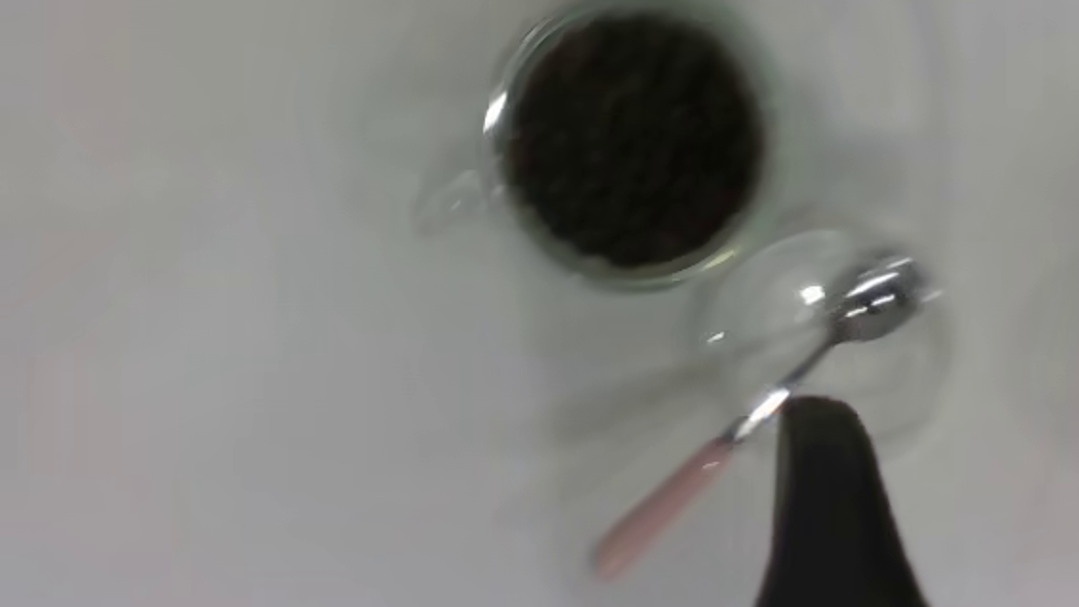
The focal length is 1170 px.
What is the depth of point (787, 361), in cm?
42.7
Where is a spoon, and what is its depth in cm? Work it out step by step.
Position in the image: (885, 291)
Edge pixels: (596, 546), (916, 265)
Size in pixels = sqrt((916 - 596)^2 + (546 - 265)^2) = 426 px
Real size ≈ 15.8 cm
Distance from the camera = focal length * real size / size in pixels = 1170 * 15.8 / 426 = 43.4 cm
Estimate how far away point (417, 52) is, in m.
0.419
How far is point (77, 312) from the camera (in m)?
0.437
